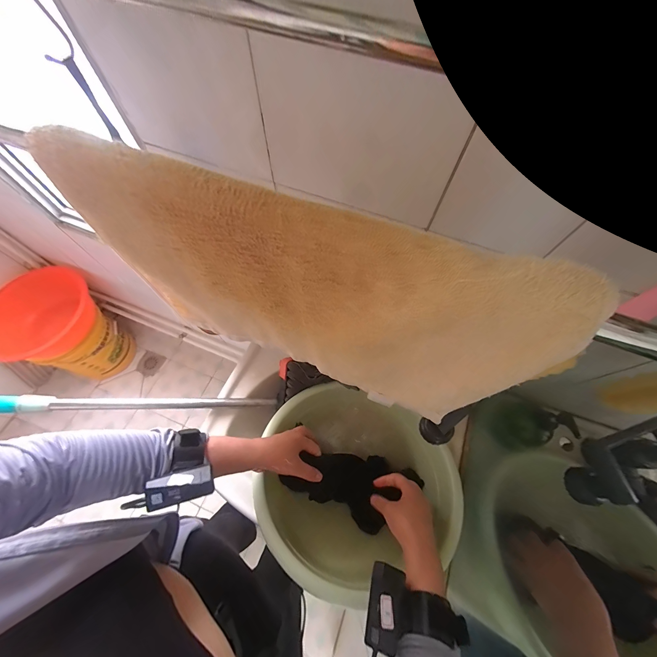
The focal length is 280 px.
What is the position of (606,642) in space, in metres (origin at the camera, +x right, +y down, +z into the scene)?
(0.304, 0.344, 0.310)

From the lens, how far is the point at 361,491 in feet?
1.773

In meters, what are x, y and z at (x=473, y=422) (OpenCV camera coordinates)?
(0.289, 0.188, 0.565)

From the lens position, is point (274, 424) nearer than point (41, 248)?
Yes

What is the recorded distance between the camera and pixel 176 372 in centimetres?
142.3

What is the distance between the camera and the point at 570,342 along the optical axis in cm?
13.3

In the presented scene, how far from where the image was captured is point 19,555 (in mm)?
167

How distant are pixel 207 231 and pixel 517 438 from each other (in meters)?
0.615

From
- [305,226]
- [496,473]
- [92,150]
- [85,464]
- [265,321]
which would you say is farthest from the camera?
[496,473]

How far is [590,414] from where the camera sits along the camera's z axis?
1.942ft

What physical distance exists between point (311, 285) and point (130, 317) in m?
1.520

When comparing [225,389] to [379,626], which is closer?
[379,626]

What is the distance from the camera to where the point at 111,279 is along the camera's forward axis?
1212mm

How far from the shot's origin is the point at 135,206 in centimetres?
18.8

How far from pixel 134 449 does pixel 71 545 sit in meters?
0.151

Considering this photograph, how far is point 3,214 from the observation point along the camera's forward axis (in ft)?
3.141

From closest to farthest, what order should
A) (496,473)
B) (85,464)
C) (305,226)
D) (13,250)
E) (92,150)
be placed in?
(305,226)
(92,150)
(85,464)
(496,473)
(13,250)

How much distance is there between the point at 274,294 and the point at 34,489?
0.937 feet

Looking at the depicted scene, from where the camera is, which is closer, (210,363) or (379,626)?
(379,626)

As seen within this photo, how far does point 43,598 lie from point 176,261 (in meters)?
0.229

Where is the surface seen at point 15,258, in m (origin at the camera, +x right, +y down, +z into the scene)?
(-1.168, -0.263, 1.055)

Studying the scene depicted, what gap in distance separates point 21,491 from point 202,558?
22.7 cm

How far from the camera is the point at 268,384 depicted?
2.049 feet
